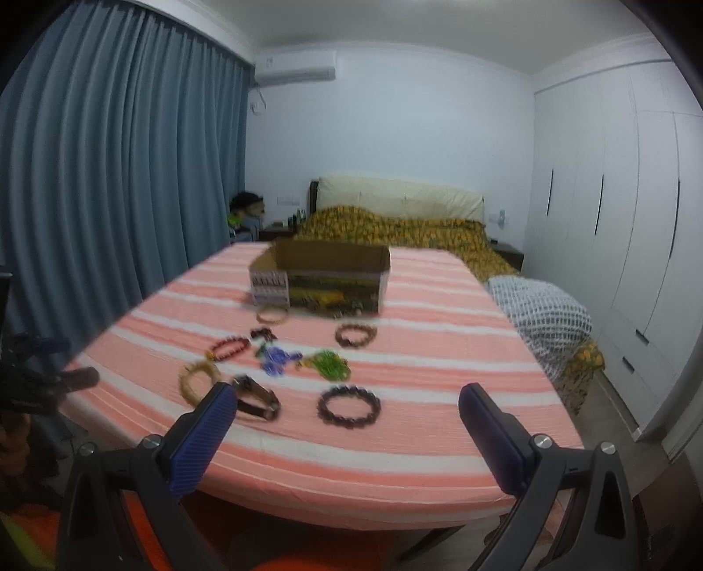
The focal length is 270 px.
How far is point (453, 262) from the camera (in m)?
0.891
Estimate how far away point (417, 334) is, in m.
0.486
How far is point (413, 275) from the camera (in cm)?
75.6
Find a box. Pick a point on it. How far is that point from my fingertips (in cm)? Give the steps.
Where the fingertips would meet: at (348, 378), depth: about 12.9 cm
Box: at (333, 278), depth: about 52.5 cm
Ahead = object depth - fingertip depth = 52.5 - 12.9 = 39.6 cm
Right of the fingertips: about -2.7 cm
Down from the fingertips: about -8.5 cm
Distance = sqrt(ahead^2 + right^2 + down^2) = sqrt(39.6^2 + (-2.7)^2 + (-8.5)^2) = 40.6 cm
